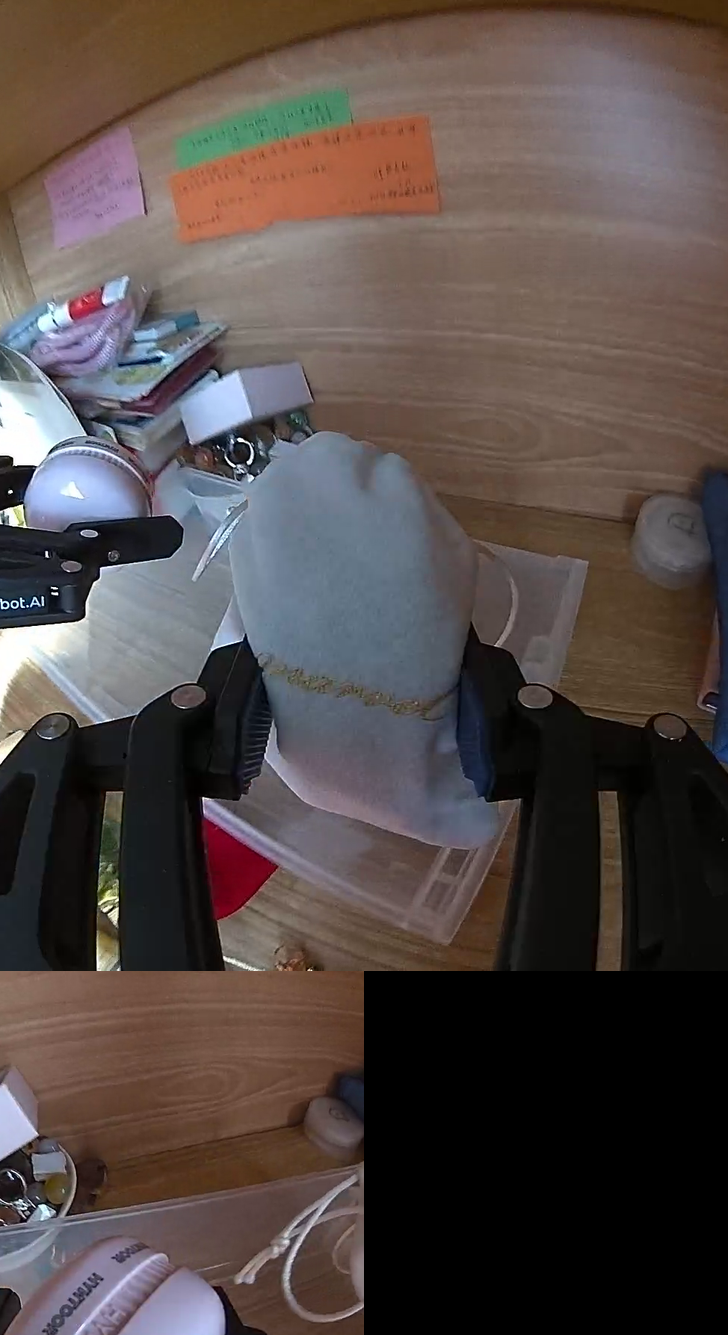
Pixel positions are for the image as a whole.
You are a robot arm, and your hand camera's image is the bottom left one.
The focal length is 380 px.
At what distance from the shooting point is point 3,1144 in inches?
6.74

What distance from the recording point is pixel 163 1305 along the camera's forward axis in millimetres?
75

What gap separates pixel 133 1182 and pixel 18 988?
0.568ft

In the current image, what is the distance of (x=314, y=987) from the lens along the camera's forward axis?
30.2 cm

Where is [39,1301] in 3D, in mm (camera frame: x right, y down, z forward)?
(-30, 31, 71)

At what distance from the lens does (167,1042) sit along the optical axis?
269 mm

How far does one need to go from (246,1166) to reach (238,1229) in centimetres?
11.9

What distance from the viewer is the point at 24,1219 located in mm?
190

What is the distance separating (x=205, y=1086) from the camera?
1.037ft

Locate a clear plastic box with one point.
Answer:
(14, 1246)

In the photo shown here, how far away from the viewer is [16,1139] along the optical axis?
0.571 ft

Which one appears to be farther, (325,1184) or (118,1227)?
(325,1184)

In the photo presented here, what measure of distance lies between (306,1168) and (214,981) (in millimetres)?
178

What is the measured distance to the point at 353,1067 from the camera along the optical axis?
38.1 cm

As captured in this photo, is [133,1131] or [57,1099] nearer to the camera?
[57,1099]

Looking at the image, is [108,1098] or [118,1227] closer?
[118,1227]

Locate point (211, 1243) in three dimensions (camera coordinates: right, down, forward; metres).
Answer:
(0.018, 0.053, 0.217)

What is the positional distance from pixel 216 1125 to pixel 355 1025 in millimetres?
193
